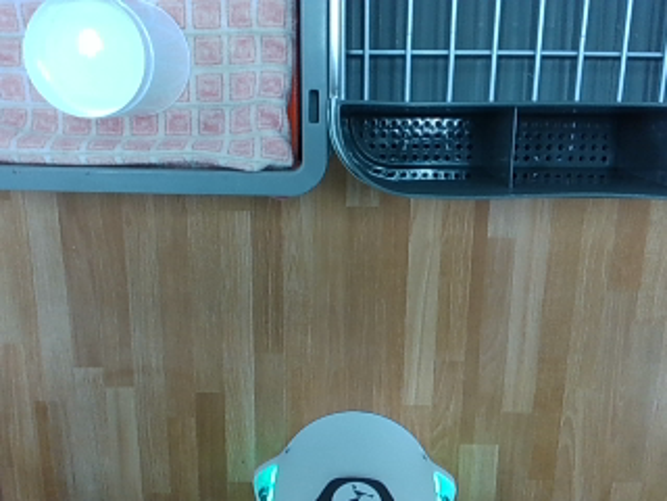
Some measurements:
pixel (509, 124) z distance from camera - 38.0 cm
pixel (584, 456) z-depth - 59.7 cm
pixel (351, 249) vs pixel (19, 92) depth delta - 11.8 cm
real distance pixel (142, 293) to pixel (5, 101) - 19.5 cm
